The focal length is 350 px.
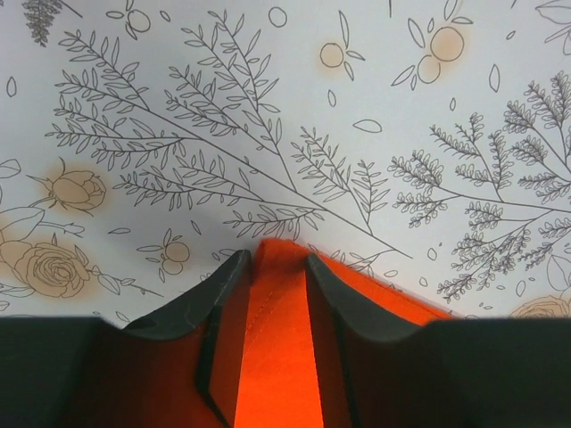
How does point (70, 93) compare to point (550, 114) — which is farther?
point (550, 114)

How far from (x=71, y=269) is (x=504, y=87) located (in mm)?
188

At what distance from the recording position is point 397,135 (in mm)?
136

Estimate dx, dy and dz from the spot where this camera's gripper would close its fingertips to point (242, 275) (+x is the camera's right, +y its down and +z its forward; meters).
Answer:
(-0.011, 0.001, -0.033)

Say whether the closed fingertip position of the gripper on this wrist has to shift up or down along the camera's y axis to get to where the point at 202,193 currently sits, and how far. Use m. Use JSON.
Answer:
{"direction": "up", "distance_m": 0.028}

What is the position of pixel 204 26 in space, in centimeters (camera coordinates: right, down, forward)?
(-2.4, -6.3, 11.5)

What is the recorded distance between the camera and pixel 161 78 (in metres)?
0.12

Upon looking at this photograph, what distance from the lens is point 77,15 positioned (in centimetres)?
11.0

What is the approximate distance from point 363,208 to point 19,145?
0.13 m

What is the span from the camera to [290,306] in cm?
16.3

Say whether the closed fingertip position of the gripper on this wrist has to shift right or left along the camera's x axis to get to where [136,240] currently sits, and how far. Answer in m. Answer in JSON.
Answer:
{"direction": "left", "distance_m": 0.057}

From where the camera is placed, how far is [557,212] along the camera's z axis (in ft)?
0.52

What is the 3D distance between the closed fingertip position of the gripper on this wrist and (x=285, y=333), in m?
0.04

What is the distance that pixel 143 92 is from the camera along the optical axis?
4.77 inches

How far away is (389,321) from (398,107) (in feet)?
0.29

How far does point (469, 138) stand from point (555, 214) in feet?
0.20

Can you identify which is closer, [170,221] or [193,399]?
[193,399]

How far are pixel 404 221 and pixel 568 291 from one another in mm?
105

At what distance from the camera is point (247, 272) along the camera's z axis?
0.13 m

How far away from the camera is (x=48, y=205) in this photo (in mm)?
134

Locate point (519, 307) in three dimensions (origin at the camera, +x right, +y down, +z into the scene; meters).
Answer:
(0.125, 0.047, 0.180)

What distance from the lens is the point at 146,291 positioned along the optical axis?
6.03 inches

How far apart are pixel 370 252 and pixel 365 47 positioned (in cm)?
8.4

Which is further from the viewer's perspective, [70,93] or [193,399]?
[70,93]

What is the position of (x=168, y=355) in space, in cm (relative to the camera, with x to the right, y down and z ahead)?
(-1.5, 1.9, 4.8)

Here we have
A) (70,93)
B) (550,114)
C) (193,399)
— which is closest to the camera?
(193,399)

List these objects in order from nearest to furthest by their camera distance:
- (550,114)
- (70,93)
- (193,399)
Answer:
(193,399)
(70,93)
(550,114)
